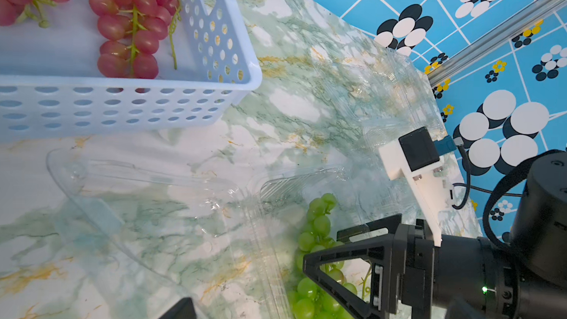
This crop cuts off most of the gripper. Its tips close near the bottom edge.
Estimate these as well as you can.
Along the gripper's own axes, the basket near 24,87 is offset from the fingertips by 0.15 m to the left, 0.06 m up and 0.07 m forward.
